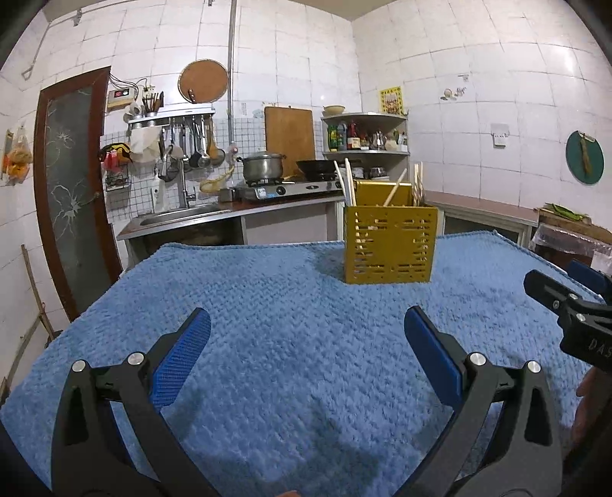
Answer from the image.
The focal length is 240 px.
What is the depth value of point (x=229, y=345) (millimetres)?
About 246 millimetres

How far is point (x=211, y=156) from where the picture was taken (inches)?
About 53.9 inches

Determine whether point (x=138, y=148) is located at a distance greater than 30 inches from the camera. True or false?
True

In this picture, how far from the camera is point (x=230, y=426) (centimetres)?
About 14.5 centimetres

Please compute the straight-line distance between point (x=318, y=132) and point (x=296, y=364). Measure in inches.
About 77.9 inches

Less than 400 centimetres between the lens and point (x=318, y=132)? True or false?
True

